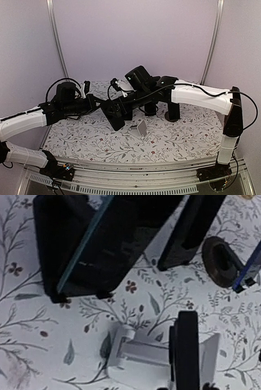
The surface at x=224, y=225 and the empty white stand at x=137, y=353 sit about 35 centimeters from each other.
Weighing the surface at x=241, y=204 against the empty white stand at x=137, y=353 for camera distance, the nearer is the empty white stand at x=137, y=353.
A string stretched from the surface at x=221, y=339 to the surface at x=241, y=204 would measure 33 centimeters.
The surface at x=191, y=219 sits 35 centimeters from the camera.
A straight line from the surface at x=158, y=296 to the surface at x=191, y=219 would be 11 centimeters long.
